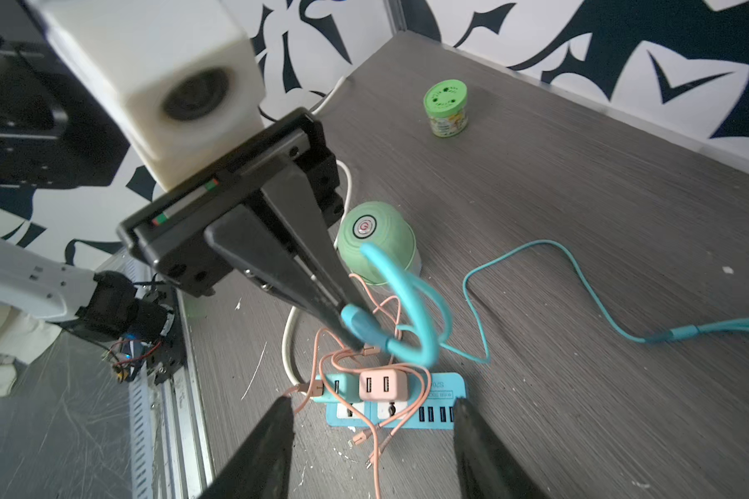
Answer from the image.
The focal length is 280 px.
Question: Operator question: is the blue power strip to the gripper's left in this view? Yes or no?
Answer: No

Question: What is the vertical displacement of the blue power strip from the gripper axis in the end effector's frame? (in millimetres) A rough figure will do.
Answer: The TCP, moving up or down in the tool frame to center on the blue power strip, needs to go 175 millimeters down.

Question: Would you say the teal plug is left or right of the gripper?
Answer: In this image, the teal plug sits on the gripper's left.

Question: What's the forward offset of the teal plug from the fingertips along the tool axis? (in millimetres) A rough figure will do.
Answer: The forward distance from the fingertips along the tool axis to the teal plug is 133 millimeters.

